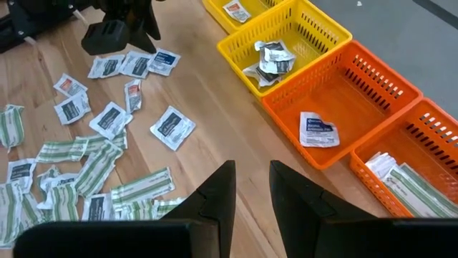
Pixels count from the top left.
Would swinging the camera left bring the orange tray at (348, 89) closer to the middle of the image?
no
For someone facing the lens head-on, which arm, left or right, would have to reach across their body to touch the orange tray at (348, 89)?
right
